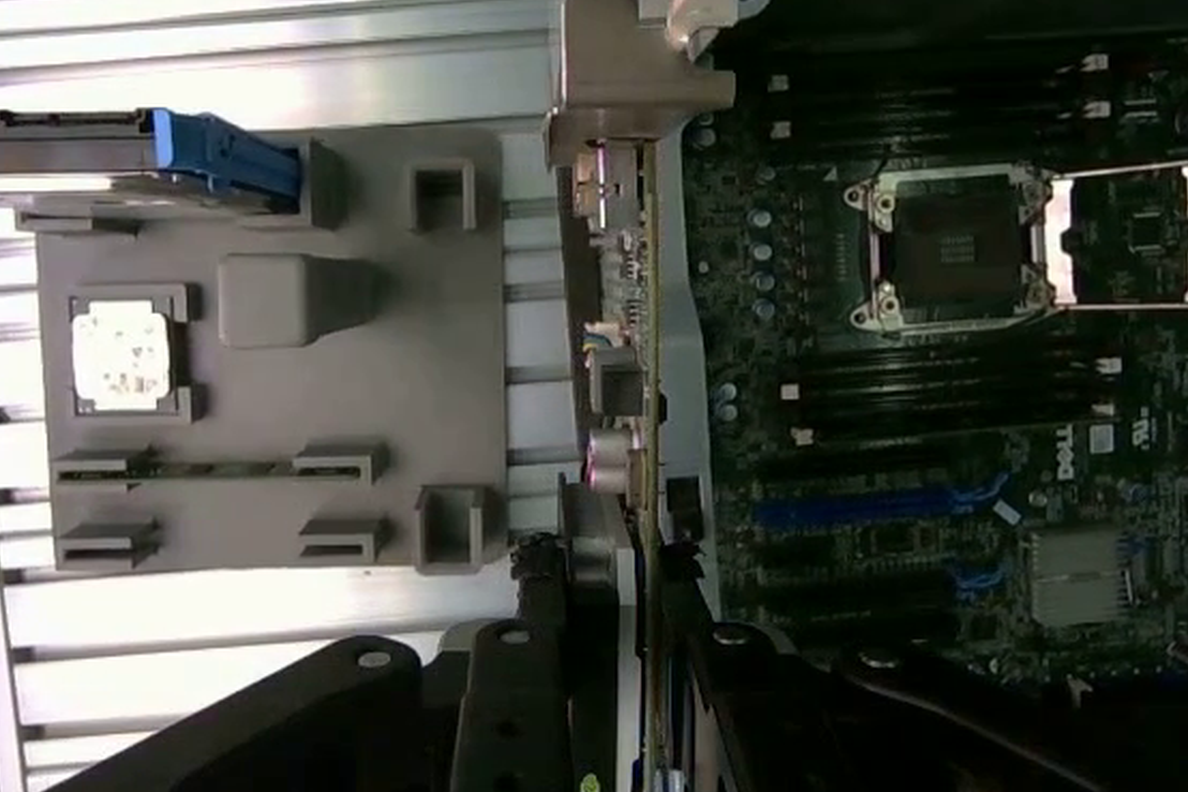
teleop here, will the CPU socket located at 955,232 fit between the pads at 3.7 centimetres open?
No.
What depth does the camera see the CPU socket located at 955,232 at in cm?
38.6
